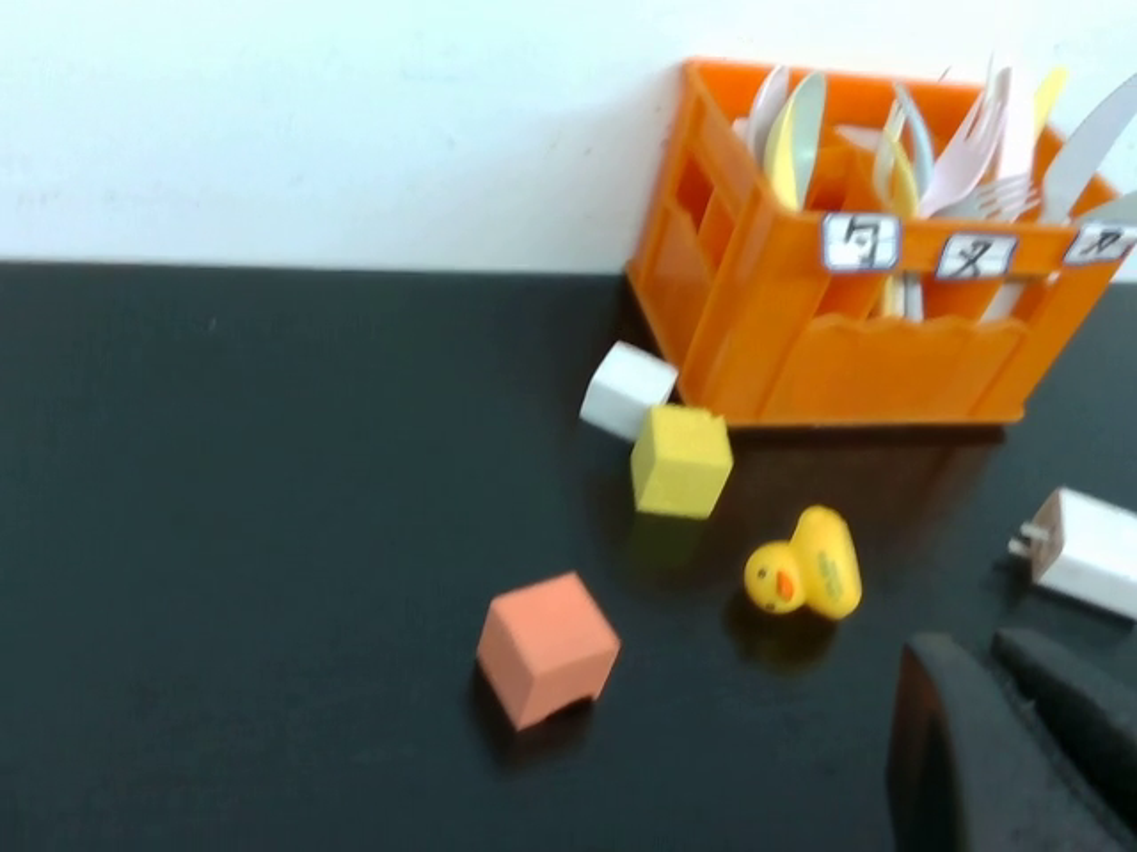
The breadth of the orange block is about 0.053 m.
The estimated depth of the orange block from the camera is 0.402 m.
